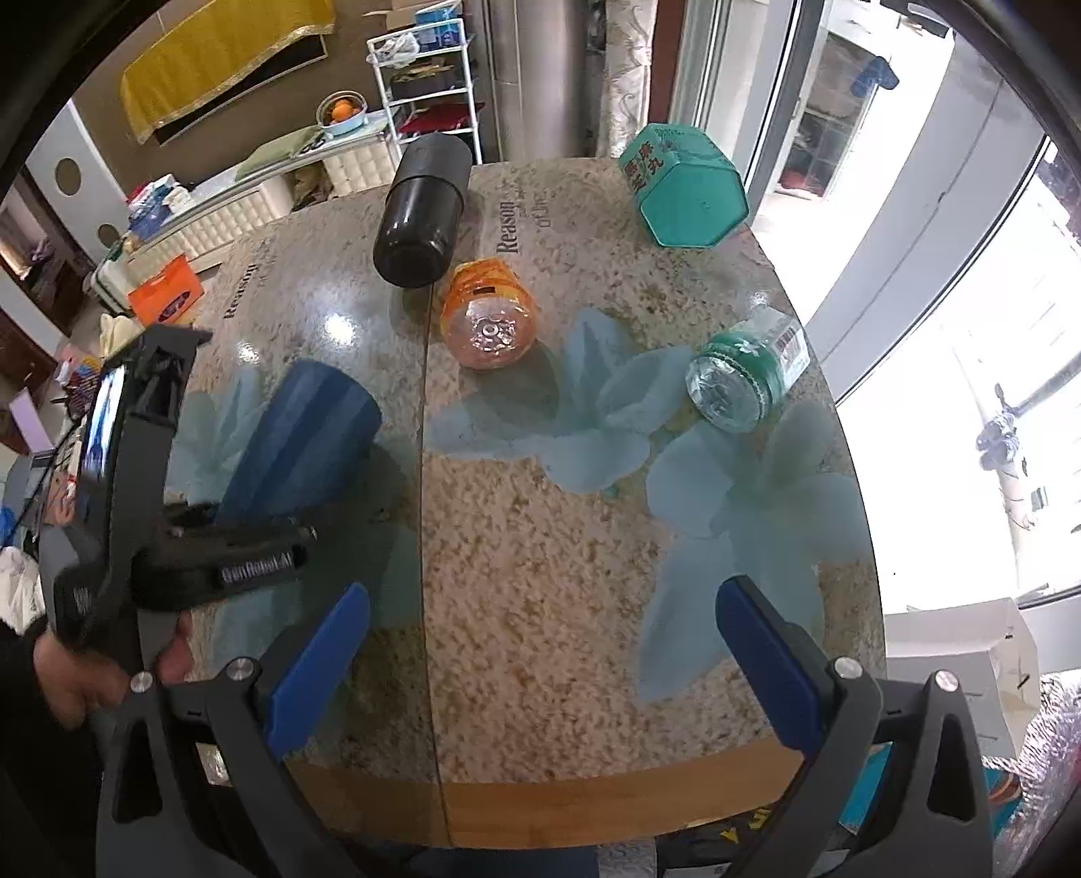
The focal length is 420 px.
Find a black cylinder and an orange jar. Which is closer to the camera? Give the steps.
Black cylinder: at (425, 199), depth ≈ 28.8 cm
Orange jar: at (490, 315), depth ≈ 25.1 cm
Compare the depths: 25.1 < 28.8
Closer to the camera: orange jar
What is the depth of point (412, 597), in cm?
24.3
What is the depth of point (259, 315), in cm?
33.8
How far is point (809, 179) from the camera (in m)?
1.231
